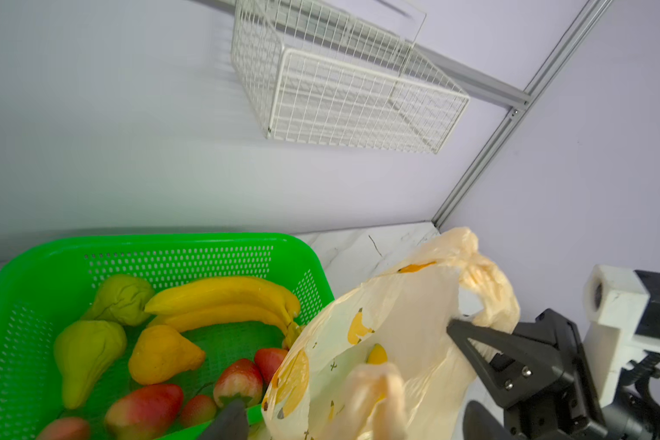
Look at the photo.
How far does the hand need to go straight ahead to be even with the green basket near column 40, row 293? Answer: 22.6 cm
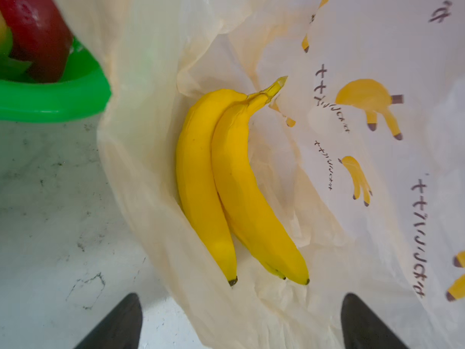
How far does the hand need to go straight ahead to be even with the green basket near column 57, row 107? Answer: 5.2 cm
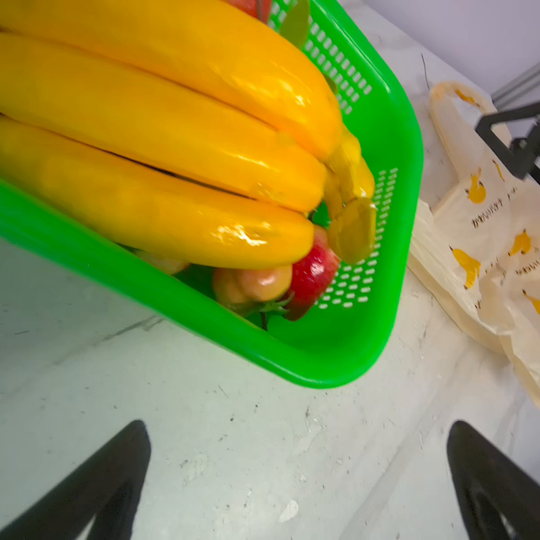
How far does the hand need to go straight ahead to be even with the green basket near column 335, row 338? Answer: 9.7 cm
